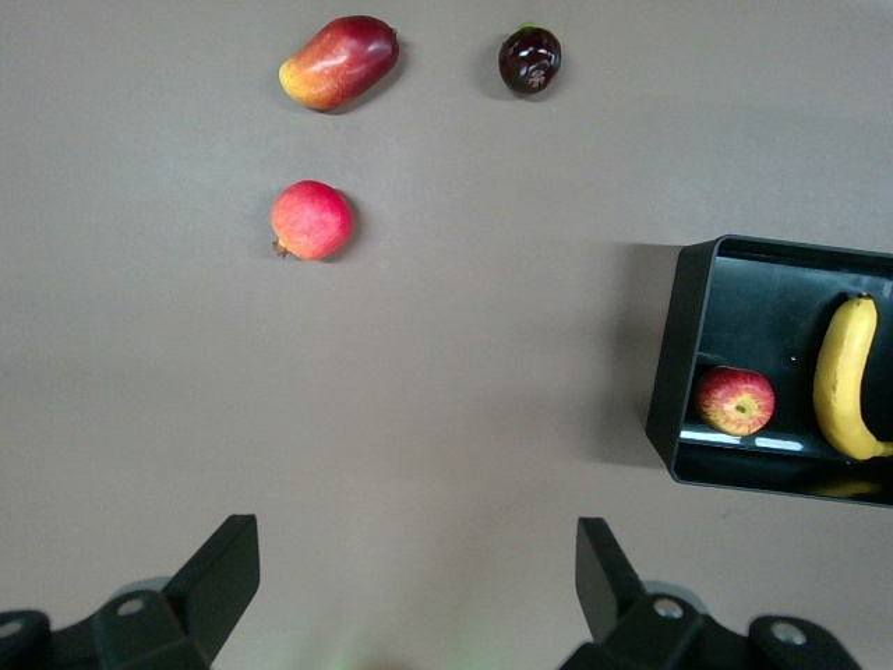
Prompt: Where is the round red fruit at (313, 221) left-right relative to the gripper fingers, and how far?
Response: Left by 5 inches

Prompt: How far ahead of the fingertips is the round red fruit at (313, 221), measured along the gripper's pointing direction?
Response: About 15 inches

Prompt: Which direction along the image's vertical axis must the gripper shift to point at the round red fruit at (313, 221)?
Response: Up

